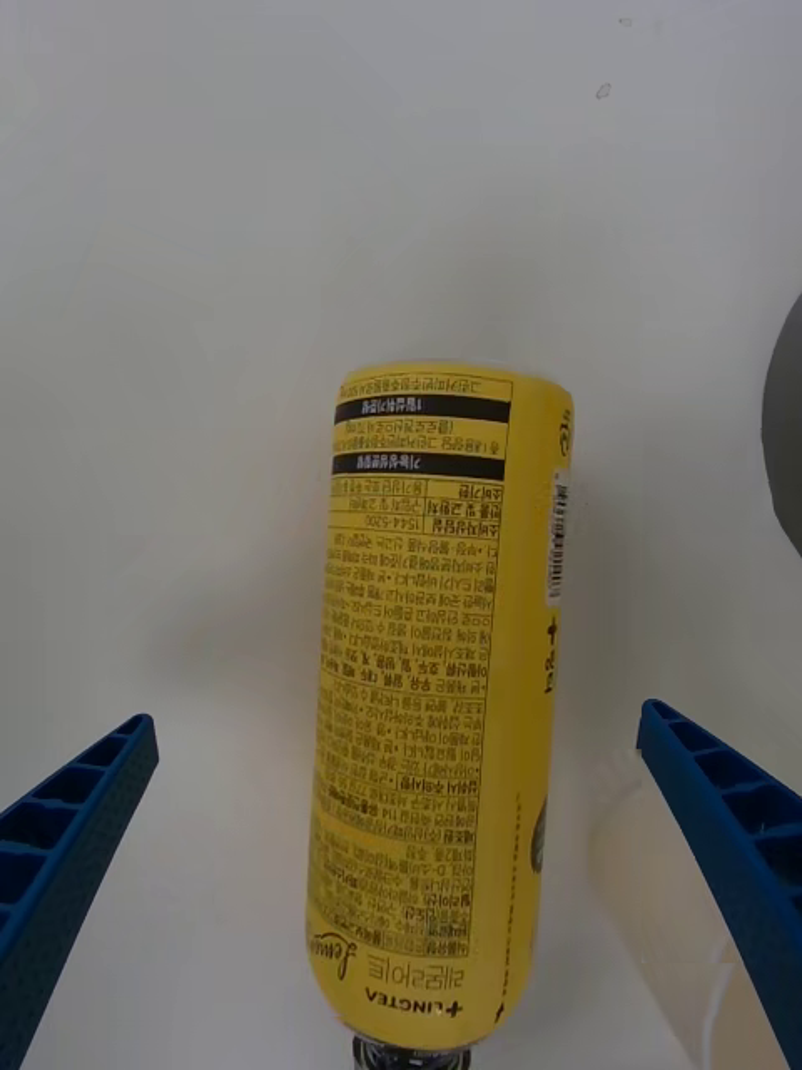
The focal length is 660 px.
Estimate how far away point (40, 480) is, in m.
0.199
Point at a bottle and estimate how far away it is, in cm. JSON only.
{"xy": [438, 719], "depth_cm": 14.9}
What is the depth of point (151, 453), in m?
0.203
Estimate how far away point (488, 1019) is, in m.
0.154
